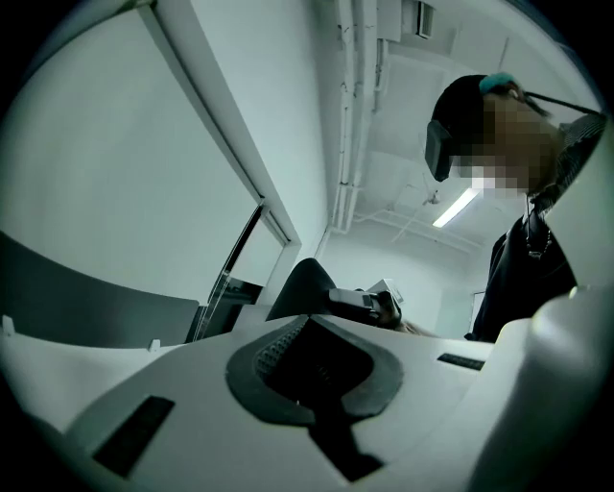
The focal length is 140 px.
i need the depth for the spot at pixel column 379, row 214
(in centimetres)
Roughly 279.8 cm.
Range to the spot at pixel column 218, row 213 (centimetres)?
It's 69.0 cm away.
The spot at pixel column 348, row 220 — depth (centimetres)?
The spot at pixel column 348, row 220 sits about 267.6 cm away.
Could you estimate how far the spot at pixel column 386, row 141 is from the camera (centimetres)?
165.6 cm.
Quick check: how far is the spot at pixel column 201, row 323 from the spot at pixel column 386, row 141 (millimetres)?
Roughly 2853 mm in a straight line.
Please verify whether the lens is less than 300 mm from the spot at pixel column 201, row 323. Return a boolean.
false
